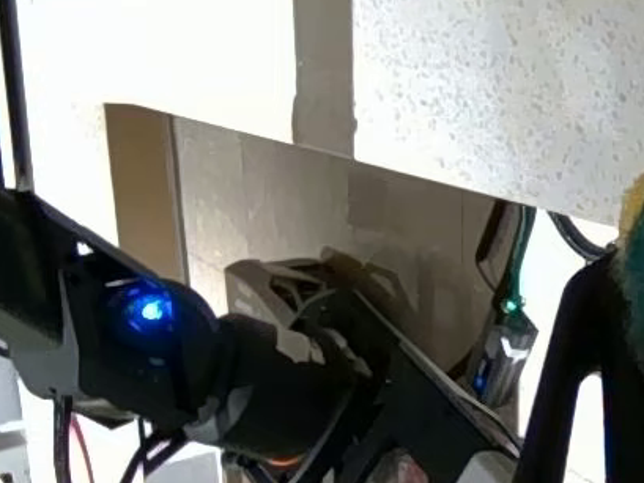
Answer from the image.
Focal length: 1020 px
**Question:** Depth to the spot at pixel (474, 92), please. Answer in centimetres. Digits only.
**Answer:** 50.2

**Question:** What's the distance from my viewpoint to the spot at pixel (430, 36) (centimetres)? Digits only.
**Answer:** 53.6

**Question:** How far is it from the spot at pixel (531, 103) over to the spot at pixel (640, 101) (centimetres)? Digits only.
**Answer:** 7.4

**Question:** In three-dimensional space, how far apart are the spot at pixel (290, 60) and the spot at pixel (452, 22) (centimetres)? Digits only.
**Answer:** 19.8

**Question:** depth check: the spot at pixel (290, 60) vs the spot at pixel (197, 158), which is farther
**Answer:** spot at pixel (197, 158)

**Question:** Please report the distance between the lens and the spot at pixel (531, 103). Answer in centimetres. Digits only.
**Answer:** 45.9

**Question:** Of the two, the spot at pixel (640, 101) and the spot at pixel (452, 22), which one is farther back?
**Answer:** spot at pixel (452, 22)

